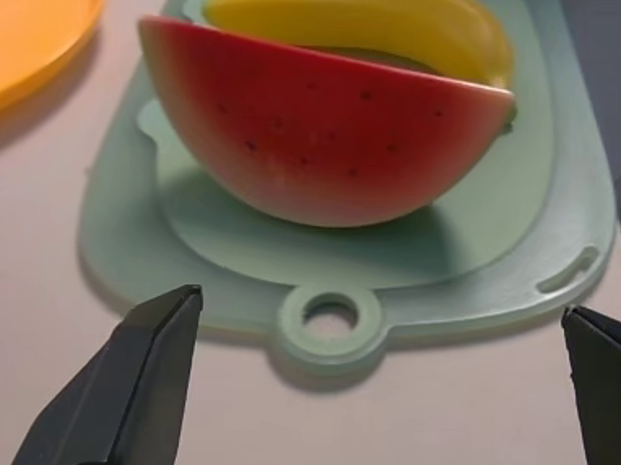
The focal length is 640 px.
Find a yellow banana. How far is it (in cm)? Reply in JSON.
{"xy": [423, 21], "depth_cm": 30.1}
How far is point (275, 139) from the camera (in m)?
0.22
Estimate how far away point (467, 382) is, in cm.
20.2
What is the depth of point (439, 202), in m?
0.24
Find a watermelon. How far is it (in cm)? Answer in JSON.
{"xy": [319, 137], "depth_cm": 21.3}
